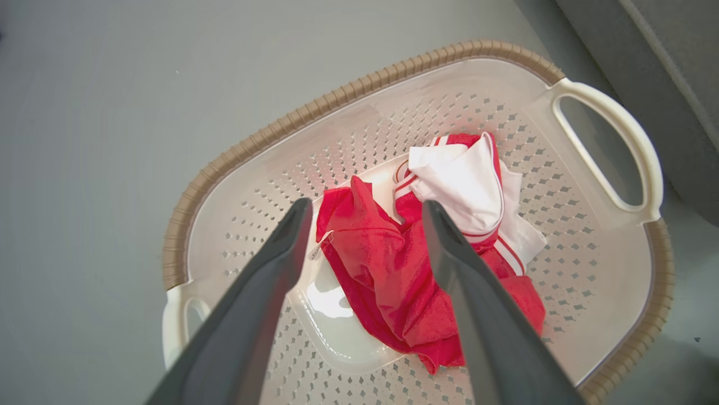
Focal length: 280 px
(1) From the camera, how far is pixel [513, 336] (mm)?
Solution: 58 mm.
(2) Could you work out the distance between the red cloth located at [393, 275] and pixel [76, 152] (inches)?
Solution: 15.9 in.
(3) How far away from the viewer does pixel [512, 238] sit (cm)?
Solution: 28.8 cm.
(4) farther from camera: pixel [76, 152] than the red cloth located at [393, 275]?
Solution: Yes.
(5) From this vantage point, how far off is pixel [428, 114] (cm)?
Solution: 25.4 cm.
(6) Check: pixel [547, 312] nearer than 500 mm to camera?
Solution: Yes.
